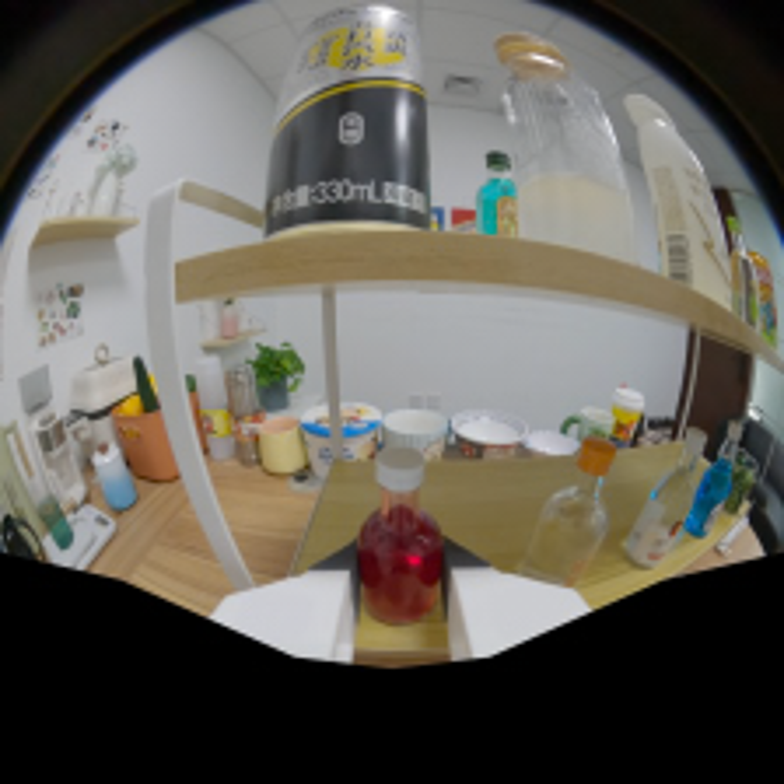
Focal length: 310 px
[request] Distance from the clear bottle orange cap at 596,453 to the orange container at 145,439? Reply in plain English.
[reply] They're about 62.5 cm apart.
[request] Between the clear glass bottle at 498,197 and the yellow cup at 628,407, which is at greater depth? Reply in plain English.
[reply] The yellow cup is the farther one.
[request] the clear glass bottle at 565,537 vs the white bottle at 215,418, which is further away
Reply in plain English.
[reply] It's the white bottle.
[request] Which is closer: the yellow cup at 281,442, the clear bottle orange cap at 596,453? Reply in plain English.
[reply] The clear bottle orange cap sits closer.
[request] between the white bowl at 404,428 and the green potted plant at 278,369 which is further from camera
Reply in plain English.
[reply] The green potted plant, I'd say.
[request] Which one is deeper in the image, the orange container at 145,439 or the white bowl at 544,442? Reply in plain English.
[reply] The white bowl, by depth.
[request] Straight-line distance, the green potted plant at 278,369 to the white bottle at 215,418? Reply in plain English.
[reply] That's roughly 73.5 cm.
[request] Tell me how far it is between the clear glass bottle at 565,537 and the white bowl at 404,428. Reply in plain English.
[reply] Around 45.8 cm, point to point.
